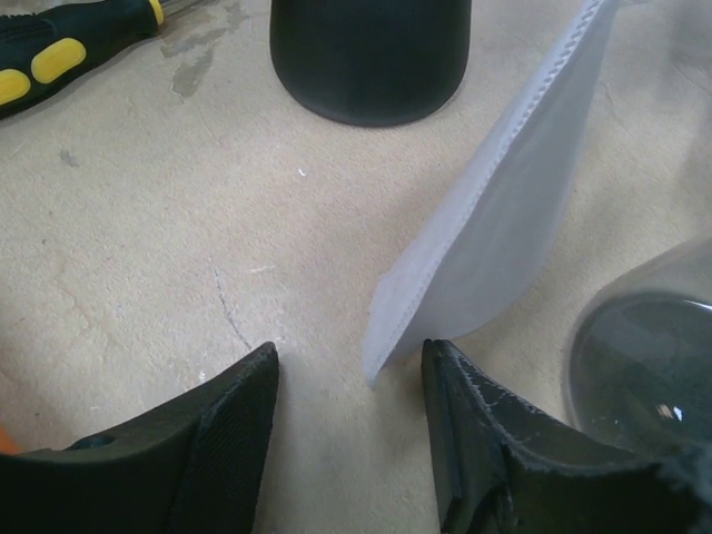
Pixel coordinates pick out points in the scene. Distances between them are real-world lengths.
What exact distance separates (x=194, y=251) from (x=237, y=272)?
0.018m

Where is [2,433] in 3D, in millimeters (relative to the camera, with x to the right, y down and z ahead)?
(-86, 41, 121)

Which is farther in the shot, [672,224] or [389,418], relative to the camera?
[672,224]

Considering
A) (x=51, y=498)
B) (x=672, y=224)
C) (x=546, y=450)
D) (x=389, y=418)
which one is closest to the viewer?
(x=51, y=498)

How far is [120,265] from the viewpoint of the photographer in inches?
6.70

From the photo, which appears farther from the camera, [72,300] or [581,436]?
[72,300]

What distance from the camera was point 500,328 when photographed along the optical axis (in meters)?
0.161

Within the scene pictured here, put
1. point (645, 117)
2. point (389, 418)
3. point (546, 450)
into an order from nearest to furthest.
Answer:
point (546, 450) < point (389, 418) < point (645, 117)

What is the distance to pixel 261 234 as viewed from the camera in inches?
7.01

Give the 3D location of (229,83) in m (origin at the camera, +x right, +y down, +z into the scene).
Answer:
(-0.056, -0.082, 0.218)

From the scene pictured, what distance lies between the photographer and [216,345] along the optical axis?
15.6 centimetres

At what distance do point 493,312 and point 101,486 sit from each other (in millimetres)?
134

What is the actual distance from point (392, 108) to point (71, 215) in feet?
0.424

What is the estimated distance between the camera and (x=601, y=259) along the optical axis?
17.7 centimetres

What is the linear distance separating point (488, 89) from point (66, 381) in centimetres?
20.5

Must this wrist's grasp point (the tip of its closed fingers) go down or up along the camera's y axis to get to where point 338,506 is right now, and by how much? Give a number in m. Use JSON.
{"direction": "down", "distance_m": 0.042}

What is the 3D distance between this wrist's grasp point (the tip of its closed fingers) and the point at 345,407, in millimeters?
18

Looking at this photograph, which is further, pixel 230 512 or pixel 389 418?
pixel 389 418

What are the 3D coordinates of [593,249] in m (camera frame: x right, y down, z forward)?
(0.092, -0.007, 0.179)

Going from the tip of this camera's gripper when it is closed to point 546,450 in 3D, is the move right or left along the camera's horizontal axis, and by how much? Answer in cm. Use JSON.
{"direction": "right", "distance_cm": 2.7}

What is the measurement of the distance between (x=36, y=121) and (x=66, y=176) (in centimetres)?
3.4

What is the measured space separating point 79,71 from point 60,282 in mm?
103

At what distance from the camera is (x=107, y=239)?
17.5 centimetres

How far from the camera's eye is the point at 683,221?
187 millimetres

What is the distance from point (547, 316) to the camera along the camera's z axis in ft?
0.539

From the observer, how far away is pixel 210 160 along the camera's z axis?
0.195 m

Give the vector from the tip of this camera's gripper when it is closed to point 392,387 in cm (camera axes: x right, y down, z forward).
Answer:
(1.1, 1.3, 0.2)
